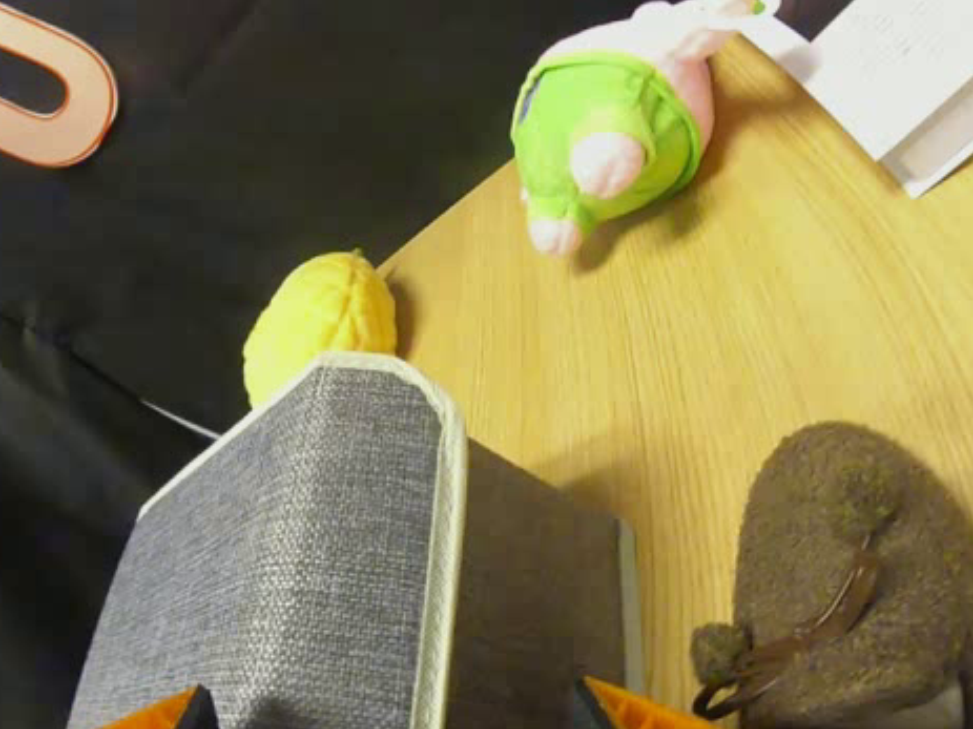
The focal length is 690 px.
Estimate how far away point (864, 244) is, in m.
0.259
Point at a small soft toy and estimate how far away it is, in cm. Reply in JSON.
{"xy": [330, 307], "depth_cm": 56.6}
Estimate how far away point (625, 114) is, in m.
0.312
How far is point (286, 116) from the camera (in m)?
0.704
